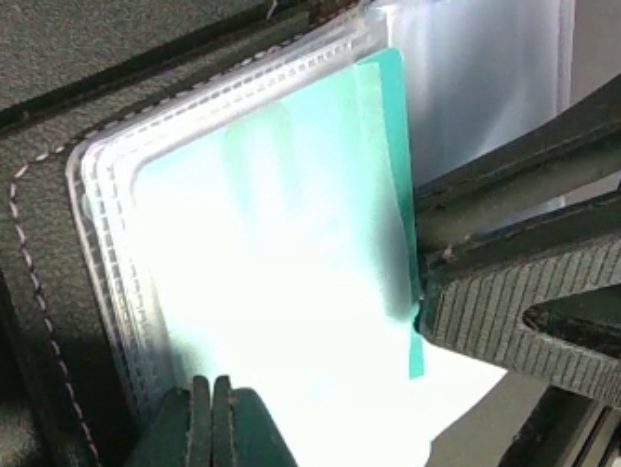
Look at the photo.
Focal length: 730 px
please estimate depth for the teal card seen at (289, 222)
Report lengths in millimetres. Answer: The depth is 103 mm.
What's the distance between point (194, 229) and the teal card seen at (289, 222), in millimetres? Answer: I'd say 18 mm.
Could you figure out which of point (246, 354) and point (272, 438) is farther away? Answer: Farther: point (246, 354)
Point (132, 270) — depth, in millimetres? Answer: Approximately 83 mm.
Is distance camera to point (194, 229) smaller than 60 mm? Write 1 for yes and 0 for no. Answer: 0
